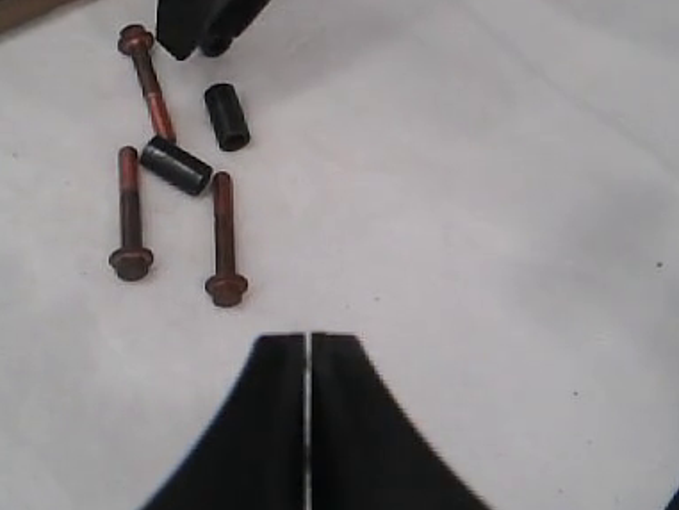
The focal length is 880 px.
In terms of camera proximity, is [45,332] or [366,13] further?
[366,13]

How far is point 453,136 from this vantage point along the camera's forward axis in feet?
1.61

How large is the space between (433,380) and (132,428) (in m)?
0.14

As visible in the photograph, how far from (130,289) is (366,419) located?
0.32 meters

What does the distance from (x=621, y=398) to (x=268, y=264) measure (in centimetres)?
18.1

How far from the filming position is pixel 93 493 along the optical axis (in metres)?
0.36

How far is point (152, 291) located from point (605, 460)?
0.727 feet

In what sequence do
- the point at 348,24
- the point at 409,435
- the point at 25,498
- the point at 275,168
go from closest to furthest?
the point at 409,435 → the point at 25,498 → the point at 275,168 → the point at 348,24

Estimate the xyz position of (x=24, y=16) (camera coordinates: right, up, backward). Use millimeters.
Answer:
(-167, 125, -450)

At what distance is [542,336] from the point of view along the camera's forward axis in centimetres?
44.6

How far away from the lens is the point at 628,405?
44.1cm

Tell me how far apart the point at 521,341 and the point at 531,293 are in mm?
29

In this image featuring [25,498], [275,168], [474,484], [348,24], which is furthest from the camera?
[348,24]

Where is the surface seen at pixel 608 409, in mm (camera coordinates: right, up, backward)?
(127, -72, -437)

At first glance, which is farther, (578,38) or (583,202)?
(578,38)

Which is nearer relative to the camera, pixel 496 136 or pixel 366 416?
pixel 366 416

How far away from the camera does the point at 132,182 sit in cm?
41.6

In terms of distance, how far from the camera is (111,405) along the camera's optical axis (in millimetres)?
377

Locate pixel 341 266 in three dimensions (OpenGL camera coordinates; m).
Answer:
(0.001, -0.006, -0.435)

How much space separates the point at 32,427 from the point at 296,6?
10.95 inches

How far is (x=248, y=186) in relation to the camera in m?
0.44

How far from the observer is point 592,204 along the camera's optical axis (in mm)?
493

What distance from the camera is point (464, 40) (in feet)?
1.73
